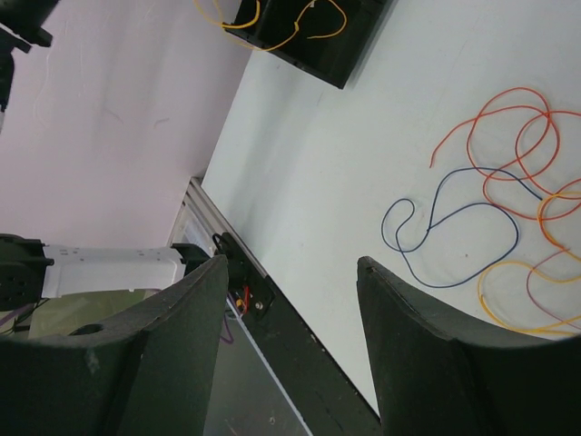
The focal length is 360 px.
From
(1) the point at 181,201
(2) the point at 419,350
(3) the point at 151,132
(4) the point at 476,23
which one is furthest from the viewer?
(1) the point at 181,201

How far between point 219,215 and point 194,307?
700 millimetres

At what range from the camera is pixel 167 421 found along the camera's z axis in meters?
0.080

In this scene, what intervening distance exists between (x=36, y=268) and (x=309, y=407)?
0.436m

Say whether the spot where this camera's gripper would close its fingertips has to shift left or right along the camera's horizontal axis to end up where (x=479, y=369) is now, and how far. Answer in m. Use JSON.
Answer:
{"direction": "right", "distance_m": 0.027}

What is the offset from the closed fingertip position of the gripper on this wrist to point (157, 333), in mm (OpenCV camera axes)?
(-27, 7, -76)

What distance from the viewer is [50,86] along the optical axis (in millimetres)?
612

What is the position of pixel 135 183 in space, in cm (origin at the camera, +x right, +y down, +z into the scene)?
(-36.3, -8.4, 80.8)

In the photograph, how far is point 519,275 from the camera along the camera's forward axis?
1.200 ft

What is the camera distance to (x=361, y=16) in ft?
1.582

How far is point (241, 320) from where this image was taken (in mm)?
704

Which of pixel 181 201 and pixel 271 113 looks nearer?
pixel 271 113

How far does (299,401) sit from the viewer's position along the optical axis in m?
0.578

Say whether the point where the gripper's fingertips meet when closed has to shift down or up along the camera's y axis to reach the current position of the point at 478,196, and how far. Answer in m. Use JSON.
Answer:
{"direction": "up", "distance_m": 0.043}

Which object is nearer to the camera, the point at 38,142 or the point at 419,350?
the point at 419,350

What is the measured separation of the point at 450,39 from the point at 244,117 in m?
0.423

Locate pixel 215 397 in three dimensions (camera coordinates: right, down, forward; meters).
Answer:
(-0.170, 0.381, 0.757)

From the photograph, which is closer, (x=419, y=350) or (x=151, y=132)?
(x=419, y=350)

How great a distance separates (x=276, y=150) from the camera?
658 mm

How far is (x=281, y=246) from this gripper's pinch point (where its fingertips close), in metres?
0.485

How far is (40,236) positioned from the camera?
75.6 centimetres

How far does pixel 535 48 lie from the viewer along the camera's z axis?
366 mm

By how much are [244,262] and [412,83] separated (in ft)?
1.418

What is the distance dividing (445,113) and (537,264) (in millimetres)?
202

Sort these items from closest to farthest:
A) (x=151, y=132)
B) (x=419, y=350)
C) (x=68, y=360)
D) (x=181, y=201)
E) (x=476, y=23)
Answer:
1. (x=68, y=360)
2. (x=419, y=350)
3. (x=476, y=23)
4. (x=151, y=132)
5. (x=181, y=201)

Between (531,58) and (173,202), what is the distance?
77.5 cm

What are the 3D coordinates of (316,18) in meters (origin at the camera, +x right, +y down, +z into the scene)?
(0.037, -0.339, 0.593)
